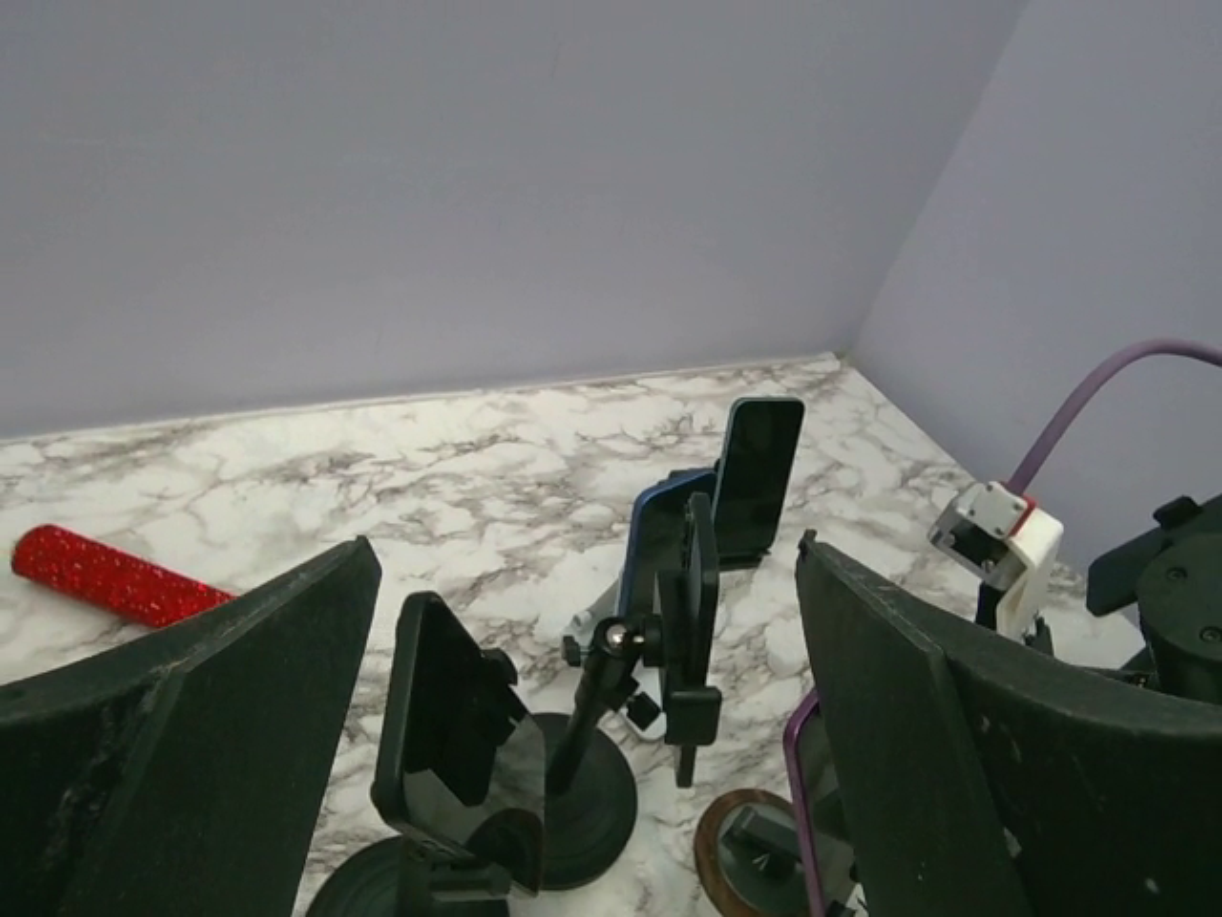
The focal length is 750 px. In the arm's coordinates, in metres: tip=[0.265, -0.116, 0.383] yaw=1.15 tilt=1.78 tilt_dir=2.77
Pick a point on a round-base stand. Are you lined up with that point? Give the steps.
Round-base stand: at (592, 820)
Where the gripper would land if lowered vertically: (491, 892)
Gap right in the picture ~ 0.069 m
Gap up in the picture ~ 0.126 m
Picture right, in the arm's axes = (cos(yaw), sin(yaw)) = (cos(1.15), sin(1.15)) = (0.408, 0.913)
Picture up, in the arm's axes = (-sin(yaw), cos(yaw)) = (-0.913, 0.408)
Move = gap right * picture right + gap up * picture up = 0.069 * (0.408, 0.913) + 0.126 * (-0.913, 0.408) = (-0.087, 0.114) m
New position = tip + move = (0.265, -0.116) + (-0.087, 0.114) = (0.178, -0.002) m
Length of the move = sqrt((-0.087)**2 + 0.114**2) = 0.143 m
Lined up (within 0.02 m)? 0.143 >= 0.02, so no
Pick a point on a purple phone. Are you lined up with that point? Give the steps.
Purple phone: at (808, 755)
Where the gripper would land if lowered vertically: (491, 892)
Gap right in the picture ~ 0.157 m
Gap up in the picture ~ 0.107 m
Picture right, in the arm's axes = (cos(yaw), sin(yaw)) = (cos(1.15), sin(1.15)) = (0.408, 0.913)
Picture up, in the arm's axes = (-sin(yaw), cos(yaw)) = (-0.913, 0.408)
Move = gap right * picture right + gap up * picture up = 0.157 * (0.408, 0.913) + 0.107 * (-0.913, 0.408) = (-0.034, 0.187) m
New position = tip + move = (0.265, -0.116) + (-0.034, 0.187) = (0.231, 0.071) m
Length of the move = sqrt((-0.034)**2 + 0.187**2) = 0.190 m
Lined up (within 0.02 m)? 0.190 >= 0.02, so no
